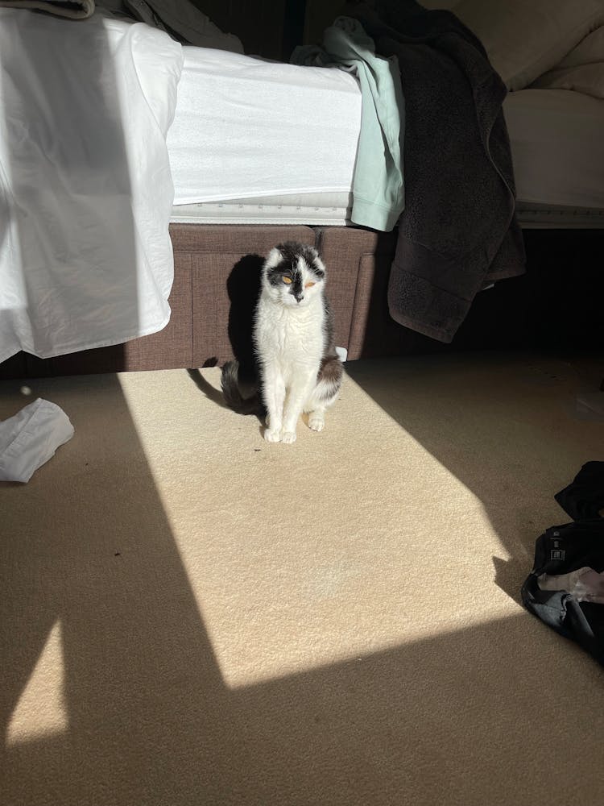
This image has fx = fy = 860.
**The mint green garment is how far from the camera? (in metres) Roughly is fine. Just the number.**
1.8

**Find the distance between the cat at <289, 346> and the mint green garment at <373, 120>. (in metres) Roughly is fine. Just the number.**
0.5

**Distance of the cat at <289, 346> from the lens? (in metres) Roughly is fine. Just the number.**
1.6

